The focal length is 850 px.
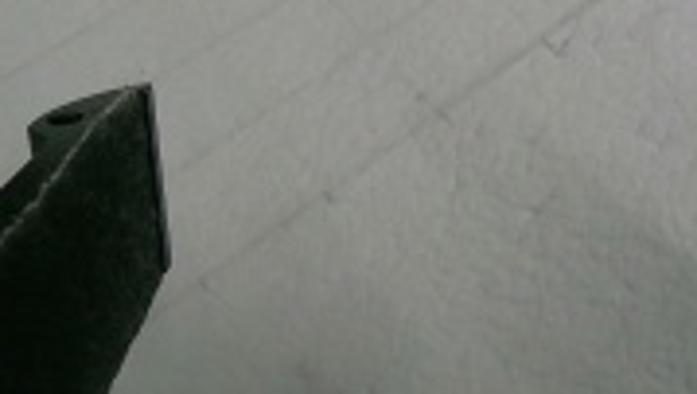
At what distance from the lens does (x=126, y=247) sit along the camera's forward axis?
8.7 cm

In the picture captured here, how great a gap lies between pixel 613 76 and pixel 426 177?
3.7cm

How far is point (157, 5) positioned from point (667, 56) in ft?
0.316

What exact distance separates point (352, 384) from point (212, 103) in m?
0.057

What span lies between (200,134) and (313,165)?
0.022 meters

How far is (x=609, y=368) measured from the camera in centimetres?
12.1

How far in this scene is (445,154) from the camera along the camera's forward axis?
14.0 centimetres

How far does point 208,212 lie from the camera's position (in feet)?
0.466

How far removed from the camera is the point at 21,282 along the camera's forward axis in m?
0.069

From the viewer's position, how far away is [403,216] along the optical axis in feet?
0.447

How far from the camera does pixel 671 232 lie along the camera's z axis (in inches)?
5.06

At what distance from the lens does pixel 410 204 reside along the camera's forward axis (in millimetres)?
137

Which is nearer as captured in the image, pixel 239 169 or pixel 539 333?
pixel 539 333

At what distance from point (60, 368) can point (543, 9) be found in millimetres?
108

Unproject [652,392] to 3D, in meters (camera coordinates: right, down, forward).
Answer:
(0.042, 0.027, 0.119)

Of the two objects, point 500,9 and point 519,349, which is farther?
point 500,9

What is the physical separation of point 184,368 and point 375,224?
0.117 ft

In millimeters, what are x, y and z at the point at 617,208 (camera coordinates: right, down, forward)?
(42, 2, 132)

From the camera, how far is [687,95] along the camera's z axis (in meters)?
0.139

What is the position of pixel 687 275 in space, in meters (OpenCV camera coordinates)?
(0.050, 0.012, 0.125)
